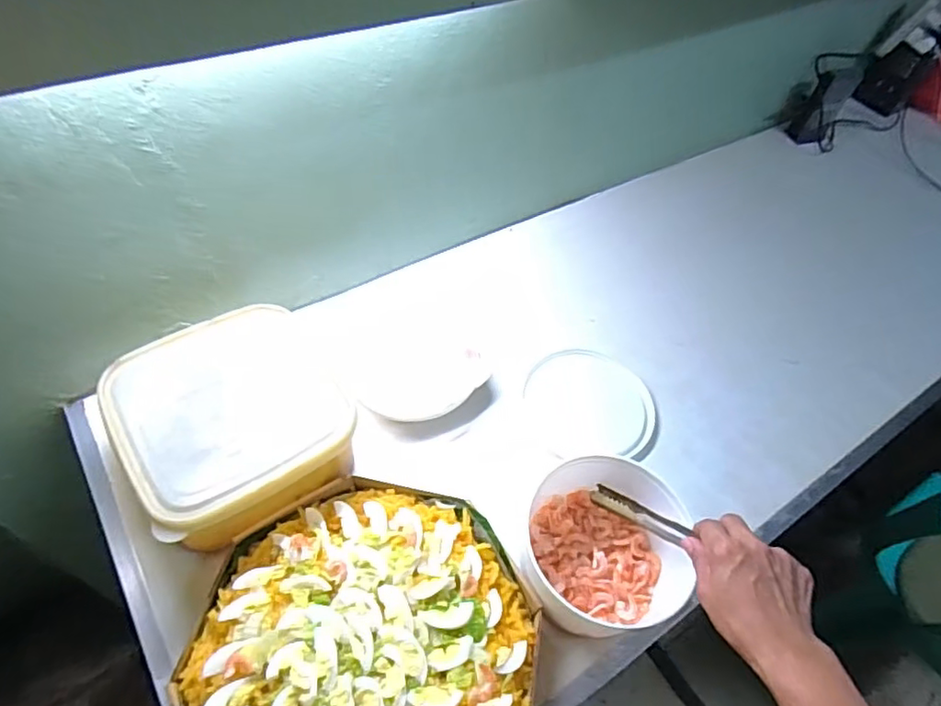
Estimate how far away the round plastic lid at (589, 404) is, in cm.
75.6
